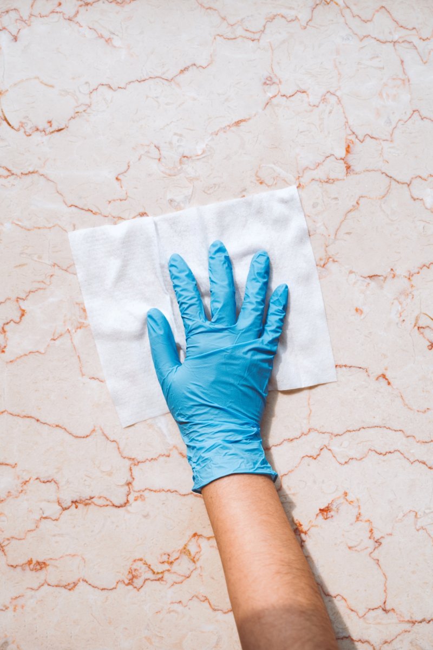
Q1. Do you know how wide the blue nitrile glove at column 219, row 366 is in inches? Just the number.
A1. 4.2

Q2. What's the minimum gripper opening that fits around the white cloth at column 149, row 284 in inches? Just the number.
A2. 8.9

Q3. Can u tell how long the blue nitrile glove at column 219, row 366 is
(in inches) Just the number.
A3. 8.7

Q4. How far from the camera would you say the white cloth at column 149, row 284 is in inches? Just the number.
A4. 24.1

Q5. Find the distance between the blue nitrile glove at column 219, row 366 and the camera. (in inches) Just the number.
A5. 23.2

